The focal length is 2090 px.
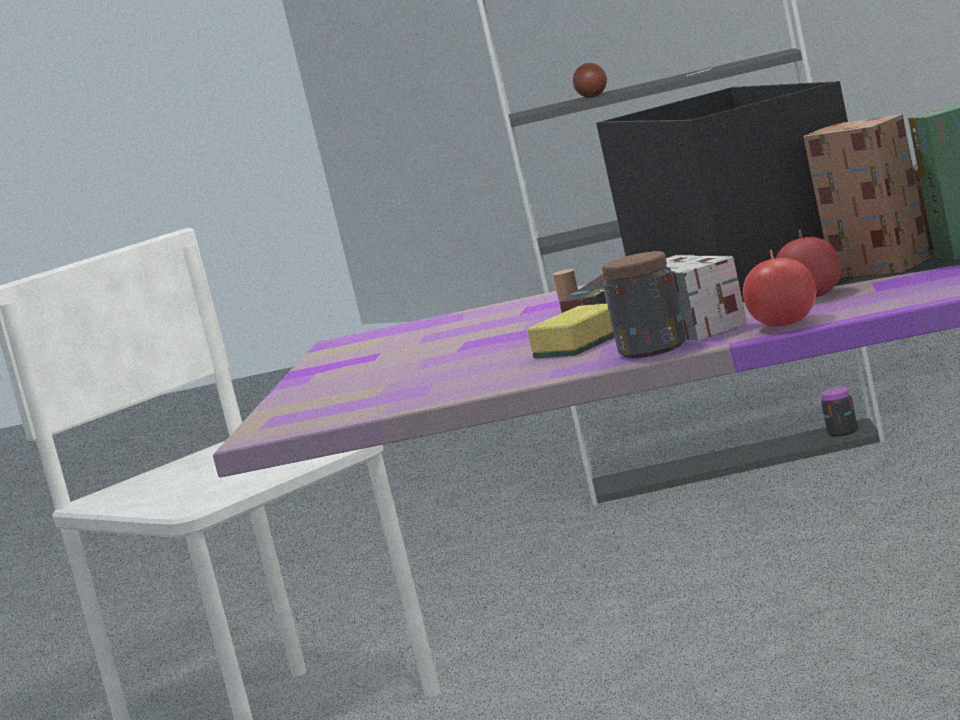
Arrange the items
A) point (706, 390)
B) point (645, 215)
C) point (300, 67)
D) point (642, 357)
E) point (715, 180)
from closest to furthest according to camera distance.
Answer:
point (642, 357)
point (715, 180)
point (645, 215)
point (706, 390)
point (300, 67)

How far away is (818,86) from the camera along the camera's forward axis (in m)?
2.487

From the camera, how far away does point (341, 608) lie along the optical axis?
4235 millimetres

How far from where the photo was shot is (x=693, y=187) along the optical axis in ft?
8.137

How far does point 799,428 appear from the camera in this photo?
4805mm

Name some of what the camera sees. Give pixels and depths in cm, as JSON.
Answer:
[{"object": "jar", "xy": [643, 305], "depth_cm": 225.9}, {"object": "box", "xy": [868, 196], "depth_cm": 240.5}]

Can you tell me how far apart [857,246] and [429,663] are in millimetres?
1418

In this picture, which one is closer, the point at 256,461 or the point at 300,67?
the point at 256,461

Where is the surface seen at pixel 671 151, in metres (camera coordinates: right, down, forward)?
(0.230, -0.251, 2.512)

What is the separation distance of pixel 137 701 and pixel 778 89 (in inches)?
75.97

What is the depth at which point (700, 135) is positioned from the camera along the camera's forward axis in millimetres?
2443

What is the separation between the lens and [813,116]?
2486mm

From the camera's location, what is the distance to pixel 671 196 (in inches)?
100.41

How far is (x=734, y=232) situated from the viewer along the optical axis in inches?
97.20

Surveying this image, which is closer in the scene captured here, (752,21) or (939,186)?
(939,186)

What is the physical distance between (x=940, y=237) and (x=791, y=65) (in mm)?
3750

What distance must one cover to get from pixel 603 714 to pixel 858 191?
1.200m

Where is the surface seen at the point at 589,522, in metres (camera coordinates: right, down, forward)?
(0.232, 0.345, 4.436)
